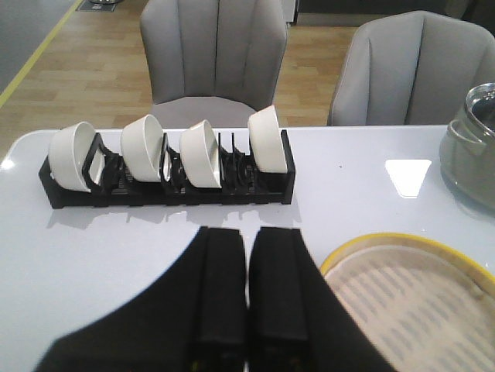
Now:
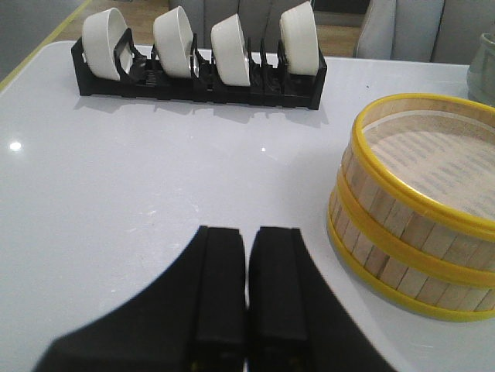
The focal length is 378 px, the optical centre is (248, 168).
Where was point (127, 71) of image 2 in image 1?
[97, 181]
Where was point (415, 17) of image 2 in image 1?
[389, 72]
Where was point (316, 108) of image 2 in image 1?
[289, 203]
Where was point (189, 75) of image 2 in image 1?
[159, 180]
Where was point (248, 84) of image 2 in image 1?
[219, 185]
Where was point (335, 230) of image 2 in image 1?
out of view
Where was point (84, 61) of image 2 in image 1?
[52, 178]
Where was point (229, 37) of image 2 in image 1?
[194, 146]
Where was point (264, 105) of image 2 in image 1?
[237, 204]
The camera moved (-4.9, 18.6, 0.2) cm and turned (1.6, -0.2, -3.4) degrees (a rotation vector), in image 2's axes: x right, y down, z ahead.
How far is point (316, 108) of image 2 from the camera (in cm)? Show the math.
In image 1: (289, 203)
Lens distortion: small
With the camera's turn undone = (289, 203) rotated by (-1.6, 0.2, 3.4) degrees = (288, 216)
Shift in y = 216 − 108 = 108 px
Pixels from centre = 216 − 168 = 48 px
Depth = (focal length × move down − pixels from centre × move ahead) / shift = (378 × 18.6 − 48 × 0.2) / 108 = (7030.8 − 9.6) / 108 = 7021.2 / 108 = 65.0 cm
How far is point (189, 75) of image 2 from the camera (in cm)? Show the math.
In image 1: (159, 180)
Lens distortion: small
With the camera's turn undone = (159, 180) rotated by (-1.6, 0.2, 3.4) degrees = (159, 185)
Shift in y = 185 − 75 = 110 px
Pixels from centre = 185 − 168 = 17 px
Depth = (focal length × move down − pixels from centre × move ahead) / shift = (378 × 18.6 − 17 × 0.2) / 110 = (7030.8 − 3.4) / 110 = 7027.4 / 110 = 63.9 cm
